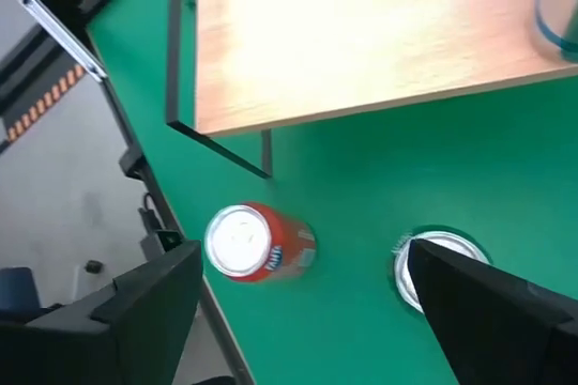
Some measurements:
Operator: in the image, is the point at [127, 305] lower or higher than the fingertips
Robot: lower
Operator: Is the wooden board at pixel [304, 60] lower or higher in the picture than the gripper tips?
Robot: higher
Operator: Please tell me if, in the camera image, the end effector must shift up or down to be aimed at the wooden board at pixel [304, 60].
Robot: up
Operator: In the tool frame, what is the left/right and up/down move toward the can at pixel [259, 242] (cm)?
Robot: left by 1.9 cm, then down by 7.2 cm
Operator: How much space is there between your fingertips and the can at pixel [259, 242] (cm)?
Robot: 15.8 cm
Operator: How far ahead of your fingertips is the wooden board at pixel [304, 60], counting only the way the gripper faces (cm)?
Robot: 17.0 cm
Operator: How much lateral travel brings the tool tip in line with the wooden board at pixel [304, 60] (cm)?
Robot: right by 1.3 cm
